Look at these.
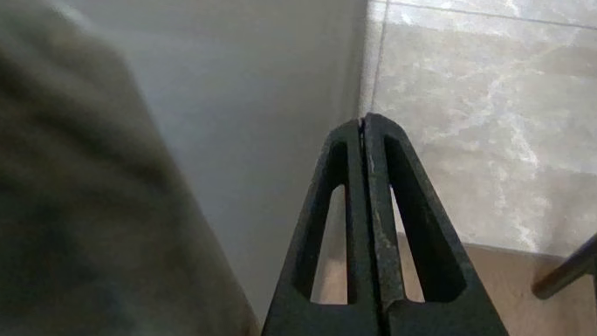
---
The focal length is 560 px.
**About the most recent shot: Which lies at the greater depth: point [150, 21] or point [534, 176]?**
point [534, 176]

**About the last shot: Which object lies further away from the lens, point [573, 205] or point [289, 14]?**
point [573, 205]

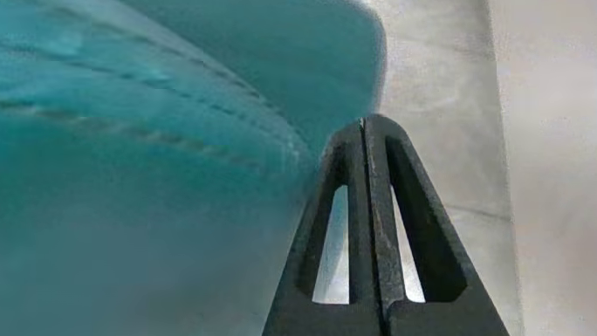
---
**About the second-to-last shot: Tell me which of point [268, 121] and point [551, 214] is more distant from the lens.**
point [551, 214]

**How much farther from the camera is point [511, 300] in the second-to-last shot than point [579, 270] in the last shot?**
15.2 centimetres

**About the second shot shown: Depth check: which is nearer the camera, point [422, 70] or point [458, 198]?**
point [458, 198]

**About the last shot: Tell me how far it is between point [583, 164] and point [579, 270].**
about 14.8 centimetres

